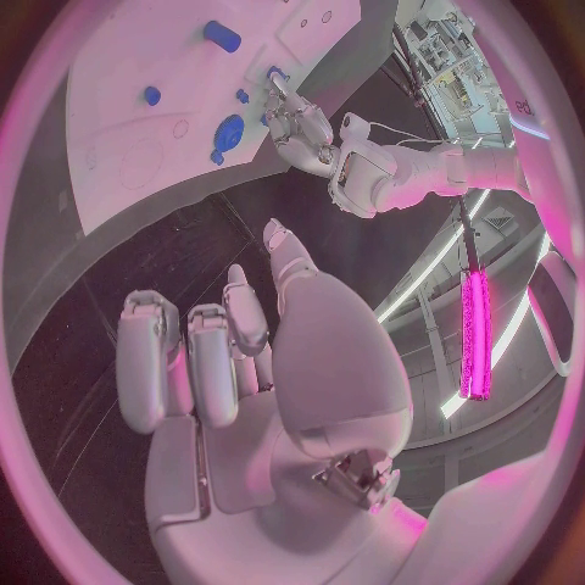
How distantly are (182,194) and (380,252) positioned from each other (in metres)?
1.215

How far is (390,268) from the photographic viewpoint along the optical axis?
44.36 inches

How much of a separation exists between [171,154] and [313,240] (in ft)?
3.212

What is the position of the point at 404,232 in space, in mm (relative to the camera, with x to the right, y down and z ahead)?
(869, -355, 1005)

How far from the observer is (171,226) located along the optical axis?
0.667 meters

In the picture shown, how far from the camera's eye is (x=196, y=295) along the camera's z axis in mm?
759

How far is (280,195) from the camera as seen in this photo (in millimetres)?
959

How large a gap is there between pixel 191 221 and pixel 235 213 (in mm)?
313

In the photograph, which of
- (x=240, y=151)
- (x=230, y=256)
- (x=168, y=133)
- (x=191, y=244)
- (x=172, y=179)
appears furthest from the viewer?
(x=230, y=256)

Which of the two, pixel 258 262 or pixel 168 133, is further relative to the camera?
pixel 258 262

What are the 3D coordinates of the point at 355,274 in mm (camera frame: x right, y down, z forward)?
(511, -102, 1160)

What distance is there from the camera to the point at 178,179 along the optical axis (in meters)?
0.224

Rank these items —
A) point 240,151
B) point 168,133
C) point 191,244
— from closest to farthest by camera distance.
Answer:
point 168,133 → point 240,151 → point 191,244

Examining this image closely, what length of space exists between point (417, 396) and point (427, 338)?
78.6cm

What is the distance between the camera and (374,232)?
1.023m

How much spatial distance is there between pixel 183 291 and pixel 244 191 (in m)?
0.607

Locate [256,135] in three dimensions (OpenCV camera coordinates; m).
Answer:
(-0.070, -0.293, 0.315)

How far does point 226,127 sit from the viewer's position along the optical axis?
206 millimetres

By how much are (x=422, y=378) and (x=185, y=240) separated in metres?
3.329

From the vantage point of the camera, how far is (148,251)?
1.903 ft

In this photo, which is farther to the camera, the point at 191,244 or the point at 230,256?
the point at 230,256

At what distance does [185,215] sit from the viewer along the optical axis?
728mm
